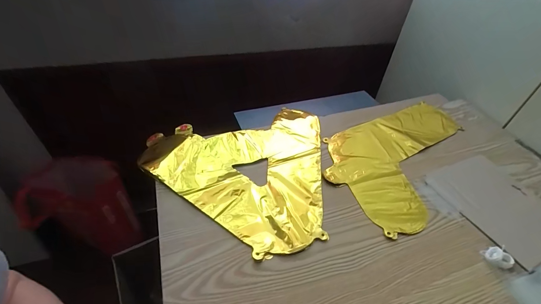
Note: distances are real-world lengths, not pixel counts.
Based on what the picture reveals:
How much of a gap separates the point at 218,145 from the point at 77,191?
0.80 m

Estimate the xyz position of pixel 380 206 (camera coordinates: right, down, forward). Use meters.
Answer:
(0.194, 0.097, 0.468)

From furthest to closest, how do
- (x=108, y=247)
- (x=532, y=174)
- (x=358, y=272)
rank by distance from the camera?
(x=108, y=247) → (x=532, y=174) → (x=358, y=272)

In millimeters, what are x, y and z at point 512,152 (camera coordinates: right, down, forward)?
(552, 1, 603)

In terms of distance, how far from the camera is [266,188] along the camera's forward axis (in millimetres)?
473

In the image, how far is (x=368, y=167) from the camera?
53.4 cm

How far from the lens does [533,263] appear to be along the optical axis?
40.7 cm

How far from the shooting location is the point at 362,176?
518mm

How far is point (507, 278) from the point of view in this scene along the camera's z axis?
15.37 inches

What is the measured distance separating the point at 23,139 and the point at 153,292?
76.4 cm

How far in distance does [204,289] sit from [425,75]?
1226 mm

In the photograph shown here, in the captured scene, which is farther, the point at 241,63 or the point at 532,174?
the point at 241,63

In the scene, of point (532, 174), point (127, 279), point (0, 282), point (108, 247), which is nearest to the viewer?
point (0, 282)

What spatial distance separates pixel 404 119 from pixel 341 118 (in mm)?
160

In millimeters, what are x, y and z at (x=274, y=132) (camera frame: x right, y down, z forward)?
(9, -45, 592)

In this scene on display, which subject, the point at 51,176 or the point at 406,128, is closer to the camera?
the point at 406,128

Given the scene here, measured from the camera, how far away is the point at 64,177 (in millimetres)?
1012

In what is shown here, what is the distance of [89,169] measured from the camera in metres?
1.03

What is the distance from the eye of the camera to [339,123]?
0.64 metres

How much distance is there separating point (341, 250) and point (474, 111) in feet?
1.97

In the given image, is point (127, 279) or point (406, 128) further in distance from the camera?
point (127, 279)

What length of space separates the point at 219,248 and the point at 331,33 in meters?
1.18

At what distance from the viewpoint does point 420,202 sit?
484 millimetres
